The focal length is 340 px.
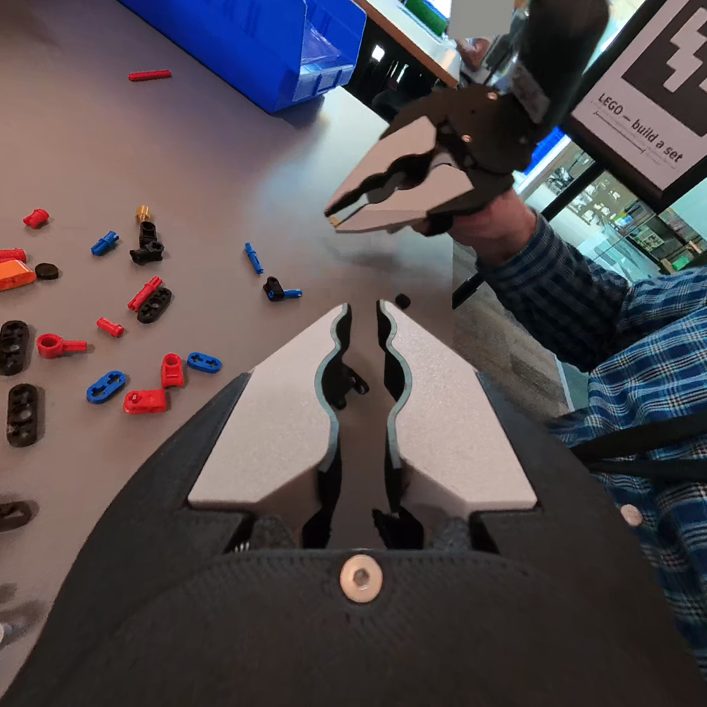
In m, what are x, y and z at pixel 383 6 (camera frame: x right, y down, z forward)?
(0.124, -1.449, 1.366)

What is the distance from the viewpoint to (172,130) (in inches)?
10.50

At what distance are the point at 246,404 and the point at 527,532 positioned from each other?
0.212ft

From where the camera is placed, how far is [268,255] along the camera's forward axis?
0.245 metres

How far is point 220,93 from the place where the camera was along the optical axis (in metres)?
0.336

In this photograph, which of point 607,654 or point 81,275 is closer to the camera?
point 607,654

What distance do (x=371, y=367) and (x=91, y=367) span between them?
152 mm

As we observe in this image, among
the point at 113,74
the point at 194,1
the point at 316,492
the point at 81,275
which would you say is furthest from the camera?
the point at 194,1

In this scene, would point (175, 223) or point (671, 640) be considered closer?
point (671, 640)

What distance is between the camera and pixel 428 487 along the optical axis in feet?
0.219

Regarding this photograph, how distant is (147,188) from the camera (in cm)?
22.2

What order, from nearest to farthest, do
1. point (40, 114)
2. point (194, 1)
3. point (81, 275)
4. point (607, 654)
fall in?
point (607, 654), point (81, 275), point (40, 114), point (194, 1)

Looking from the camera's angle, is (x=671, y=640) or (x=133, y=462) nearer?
(x=671, y=640)

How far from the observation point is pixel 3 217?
16.6 cm

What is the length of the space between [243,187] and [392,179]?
119mm

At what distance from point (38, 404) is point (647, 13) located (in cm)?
80.7

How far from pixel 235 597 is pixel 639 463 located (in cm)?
23.4

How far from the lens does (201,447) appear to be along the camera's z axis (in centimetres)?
7.5

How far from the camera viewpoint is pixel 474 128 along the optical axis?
23.9cm

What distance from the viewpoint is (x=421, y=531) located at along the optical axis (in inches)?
7.24

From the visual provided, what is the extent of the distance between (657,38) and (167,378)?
756mm

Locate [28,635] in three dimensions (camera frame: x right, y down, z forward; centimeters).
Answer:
(-9.5, 8.2, 10.6)

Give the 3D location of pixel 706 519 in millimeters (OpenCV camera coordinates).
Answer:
(170, 79, 162)
